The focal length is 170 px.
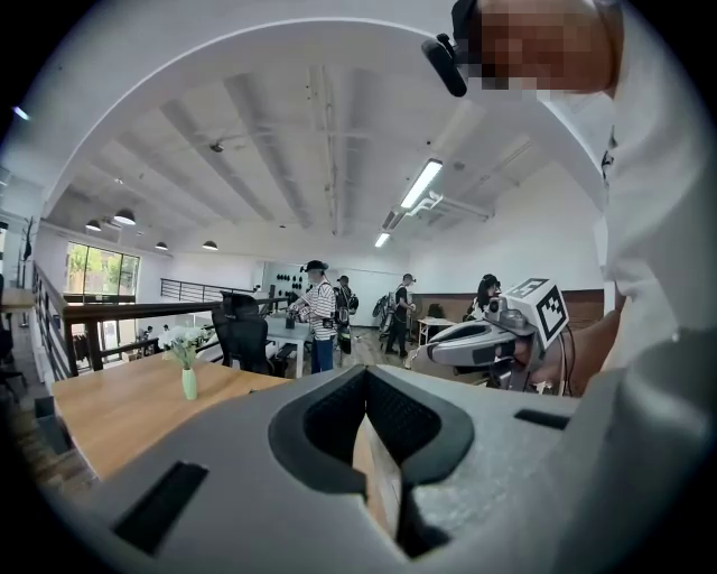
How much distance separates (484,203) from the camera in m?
2.74

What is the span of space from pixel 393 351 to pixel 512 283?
2770 mm

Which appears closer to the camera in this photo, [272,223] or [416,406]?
[416,406]

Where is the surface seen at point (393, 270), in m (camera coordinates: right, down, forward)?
(1.149, -0.475, 5.759)

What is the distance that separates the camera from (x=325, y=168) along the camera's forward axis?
108.16 inches

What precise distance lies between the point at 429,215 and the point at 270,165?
372.8 cm

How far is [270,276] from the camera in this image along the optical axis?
5.18 metres

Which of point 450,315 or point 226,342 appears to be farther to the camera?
point 450,315

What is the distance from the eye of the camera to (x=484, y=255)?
2.75 m

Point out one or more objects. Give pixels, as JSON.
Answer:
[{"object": "small vase", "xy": [187, 381]}]

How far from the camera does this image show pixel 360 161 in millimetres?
2609

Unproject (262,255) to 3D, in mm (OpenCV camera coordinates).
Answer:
(-3234, -974, 5100)

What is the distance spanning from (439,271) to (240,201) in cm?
602.5

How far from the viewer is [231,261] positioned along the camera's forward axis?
4854 mm

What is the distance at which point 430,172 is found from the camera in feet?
6.18

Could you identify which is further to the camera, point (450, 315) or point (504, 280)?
point (450, 315)

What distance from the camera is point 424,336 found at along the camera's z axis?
3.68 m
